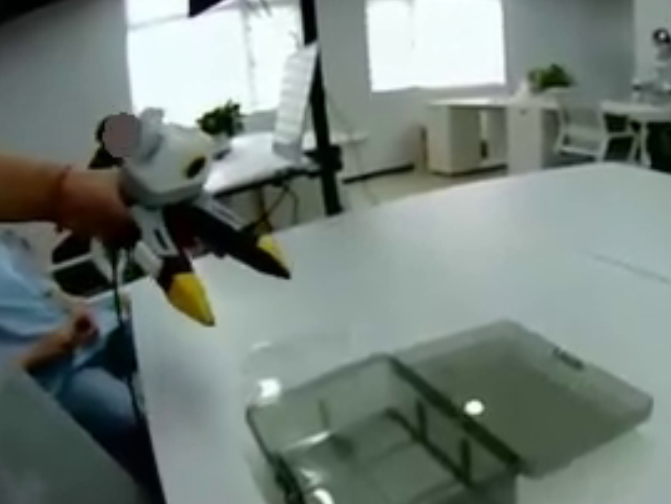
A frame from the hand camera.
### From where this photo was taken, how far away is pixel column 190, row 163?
0.45 meters

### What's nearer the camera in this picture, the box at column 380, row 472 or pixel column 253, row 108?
The box at column 380, row 472

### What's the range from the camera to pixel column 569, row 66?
5.87 meters

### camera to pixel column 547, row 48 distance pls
5.72 meters

